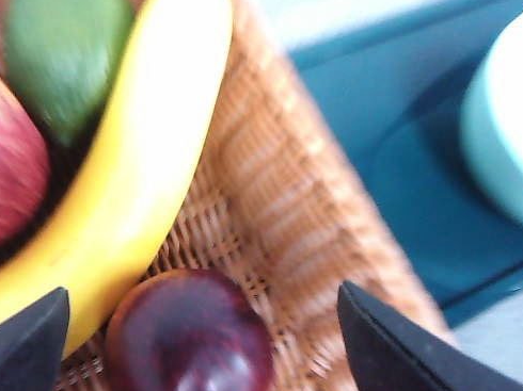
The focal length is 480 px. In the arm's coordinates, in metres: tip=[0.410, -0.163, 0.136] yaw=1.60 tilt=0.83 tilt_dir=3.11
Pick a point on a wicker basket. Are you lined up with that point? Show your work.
Wicker basket: at (283, 202)
Going straight down, the gripper lands at: (202, 325)
Gap right in the picture ≈ 0.037 m
Gap up in the picture ≈ 0.055 m
Picture right, in the arm's axes = (cos(yaw), sin(yaw)) = (cos(1.60), sin(1.60)) = (-0.029, 1.000)
Picture up, in the arm's axes = (-sin(yaw), cos(yaw)) = (-1.000, -0.029)
Move = gap right × picture right + gap up × picture up = 0.037 × (-0.029, 1.000) + 0.055 × (-1.000, -0.029) = (-0.056, 0.035) m
New position = tip + move = (0.410, -0.163) + (-0.056, 0.035) = (0.354, -0.128) m
Length of the move = √((-0.056)² + 0.035²) = 0.066 m
Lined up (within 0.02 m)? 0.066 ≥ 0.02, so no
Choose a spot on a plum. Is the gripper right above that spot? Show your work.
Plum: at (188, 352)
Going straight down, the gripper lands at: (202, 325)
Gap right in the picture ≈ -0.004 m
Gap up in the picture ≈ -0.009 m
Picture right, in the arm's axes = (cos(yaw), sin(yaw)) = (cos(1.60), sin(1.60)) = (-0.029, 1.000)
Picture up, in the arm's axes = (-sin(yaw), cos(yaw)) = (-1.000, -0.029)
Move = gap right × picture right + gap up × picture up = -0.004 × (-0.029, 1.000) + (-0.009) × (-1.000, -0.029) = (0.009, -0.004) m
New position = tip + move = (0.410, -0.163) + (0.009, -0.004) = (0.419, -0.167) m
Length of the move = √(0.009² + (-0.004)²) = 0.010 m
Lined up (within 0.02 m)? 0.010 < 0.02, so yes
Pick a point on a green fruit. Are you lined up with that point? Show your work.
Green fruit: at (63, 32)
Going straight down, the gripper lands at: (202, 325)
Gap right in the picture ≈ -0.057 m
Gap up in the picture ≈ 0.116 m
Picture right, in the arm's axes = (cos(yaw), sin(yaw)) = (cos(1.60), sin(1.60)) = (-0.029, 1.000)
Picture up, in the arm's axes = (-sin(yaw), cos(yaw)) = (-1.000, -0.029)
Move = gap right × picture right + gap up × picture up = -0.057 × (-0.029, 1.000) + 0.116 × (-1.000, -0.029) = (-0.114, -0.060) m
New position = tip + move = (0.410, -0.163) + (-0.114, -0.060) = (0.296, -0.223) m
Length of the move = √((-0.114)² + (-0.060)²) = 0.129 m
Lined up (within 0.02 m)? 0.129 ≥ 0.02, so no
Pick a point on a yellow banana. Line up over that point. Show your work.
Yellow banana: at (133, 170)
Going straight down, the gripper lands at: (202, 325)
Gap right in the picture ≈ -0.025 m
Gap up in the picture ≈ 0.059 m
Picture right, in the arm's axes = (cos(yaw), sin(yaw)) = (cos(1.60), sin(1.60)) = (-0.029, 1.000)
Picture up, in the arm's axes = (-sin(yaw), cos(yaw)) = (-1.000, -0.029)
Move = gap right × picture right + gap up × picture up = -0.025 × (-0.029, 1.000) + 0.059 × (-1.000, -0.029) = (-0.058, -0.027) m
New position = tip + move = (0.410, -0.163) + (-0.058, -0.027) = (0.352, -0.190) m
Length of the move = √((-0.058)² + (-0.027)²) = 0.064 m
Lined up before the move (within 0.02 m)? 0.064 ≥ 0.02, so no
